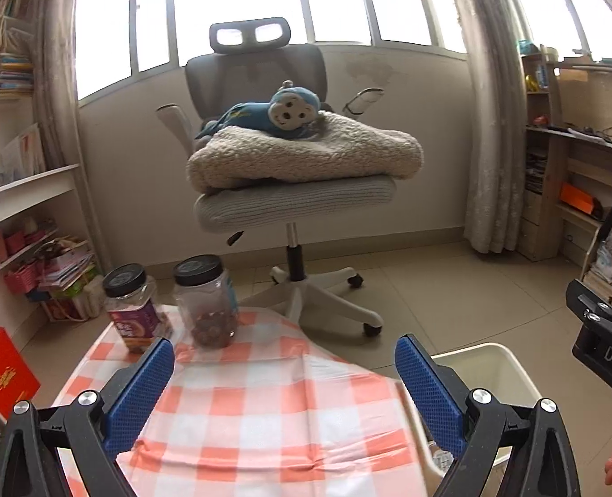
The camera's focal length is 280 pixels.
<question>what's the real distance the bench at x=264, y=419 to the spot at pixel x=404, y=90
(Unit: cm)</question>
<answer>Approx. 142.4cm</answer>
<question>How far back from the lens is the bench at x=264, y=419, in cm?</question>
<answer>Approx. 33.3cm</answer>
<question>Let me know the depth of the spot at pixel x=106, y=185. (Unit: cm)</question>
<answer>Approx. 112.6cm</answer>
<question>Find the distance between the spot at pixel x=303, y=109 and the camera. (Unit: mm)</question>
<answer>Approx. 555mm</answer>
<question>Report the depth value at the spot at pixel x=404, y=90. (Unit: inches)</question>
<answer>Approx. 45.2in</answer>
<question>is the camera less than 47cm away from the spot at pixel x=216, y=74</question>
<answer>No</answer>
